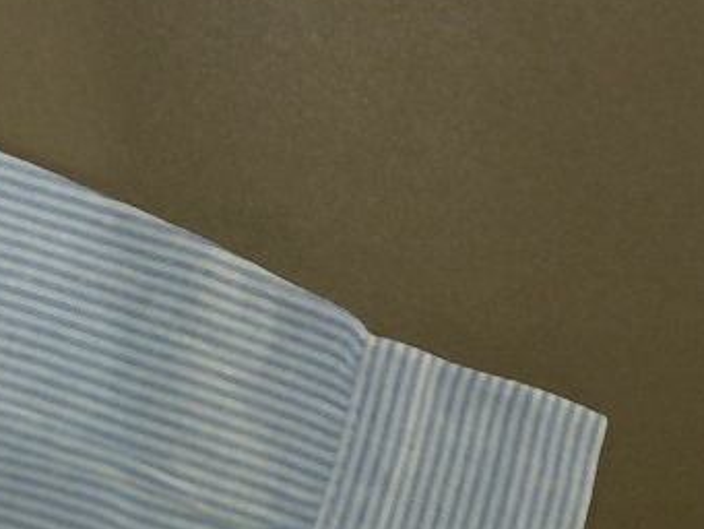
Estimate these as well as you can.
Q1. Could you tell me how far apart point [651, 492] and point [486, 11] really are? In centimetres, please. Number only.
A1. 9.2

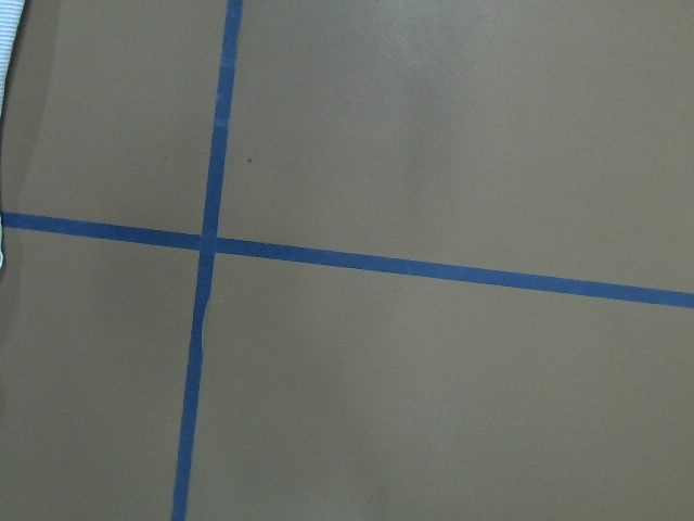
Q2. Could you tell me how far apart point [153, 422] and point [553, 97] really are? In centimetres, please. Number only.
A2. 34.1

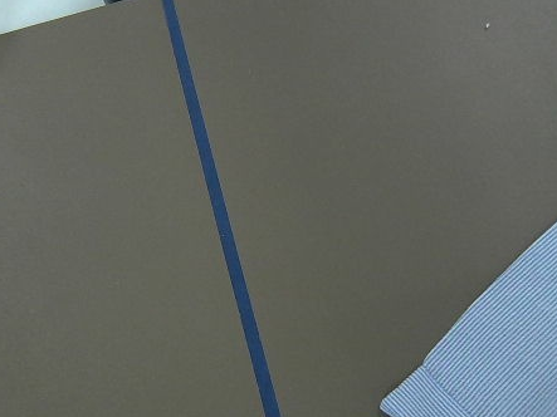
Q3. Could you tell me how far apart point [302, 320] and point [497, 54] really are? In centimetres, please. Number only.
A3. 26.8

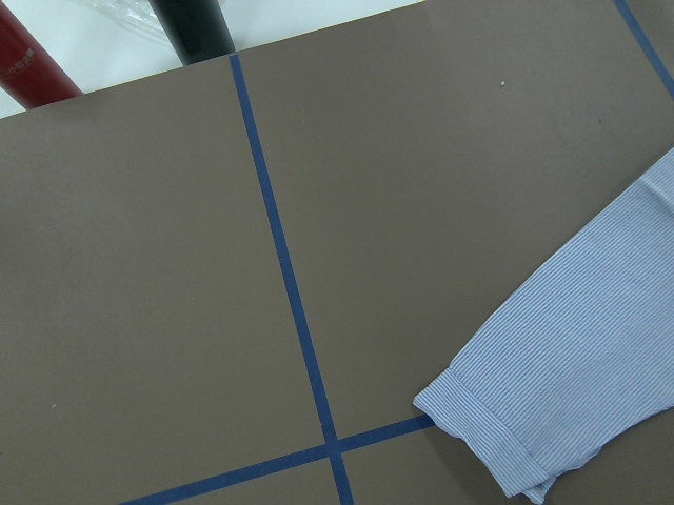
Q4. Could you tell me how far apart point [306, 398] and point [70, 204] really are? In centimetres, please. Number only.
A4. 29.6

